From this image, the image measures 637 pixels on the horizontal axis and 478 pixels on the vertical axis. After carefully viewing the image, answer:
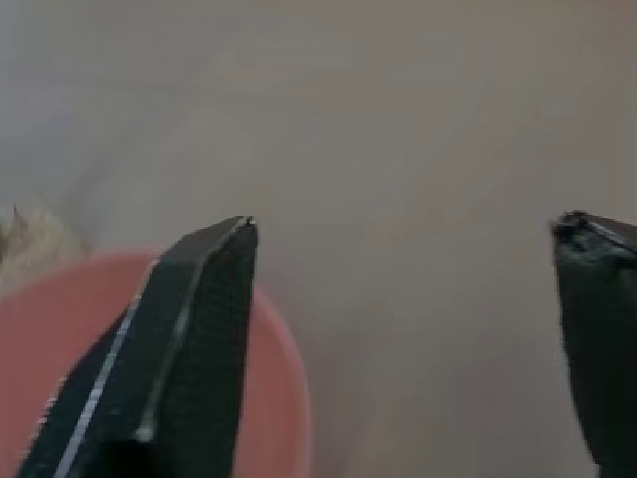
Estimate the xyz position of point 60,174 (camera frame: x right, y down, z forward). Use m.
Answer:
(-0.137, -0.034, 0.331)

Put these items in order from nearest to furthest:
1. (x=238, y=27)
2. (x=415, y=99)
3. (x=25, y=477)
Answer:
1. (x=25, y=477)
2. (x=415, y=99)
3. (x=238, y=27)

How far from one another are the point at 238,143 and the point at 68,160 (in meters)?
0.10

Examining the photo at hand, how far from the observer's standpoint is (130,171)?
322 millimetres

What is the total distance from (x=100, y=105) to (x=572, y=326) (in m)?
0.34

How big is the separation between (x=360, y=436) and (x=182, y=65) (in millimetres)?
273

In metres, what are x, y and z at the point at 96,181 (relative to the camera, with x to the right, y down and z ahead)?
(-0.115, -0.030, 0.322)

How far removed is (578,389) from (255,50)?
1.070 ft

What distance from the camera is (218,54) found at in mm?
381

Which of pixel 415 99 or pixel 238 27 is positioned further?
pixel 238 27

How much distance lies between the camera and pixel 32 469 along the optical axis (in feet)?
0.20

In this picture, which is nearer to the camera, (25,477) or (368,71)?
(25,477)

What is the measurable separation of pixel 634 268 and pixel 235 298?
0.05 m

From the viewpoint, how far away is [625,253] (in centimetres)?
7.6

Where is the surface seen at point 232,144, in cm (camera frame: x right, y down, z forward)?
(-4.4, -4.9, 32.1)

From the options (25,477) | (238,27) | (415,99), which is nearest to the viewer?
(25,477)

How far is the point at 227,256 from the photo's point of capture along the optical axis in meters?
0.09

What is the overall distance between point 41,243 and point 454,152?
0.652ft

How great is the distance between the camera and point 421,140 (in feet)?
0.95

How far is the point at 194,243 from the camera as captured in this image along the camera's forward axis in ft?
0.28

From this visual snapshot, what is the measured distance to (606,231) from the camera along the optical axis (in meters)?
0.08

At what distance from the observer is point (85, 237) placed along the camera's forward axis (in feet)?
0.96
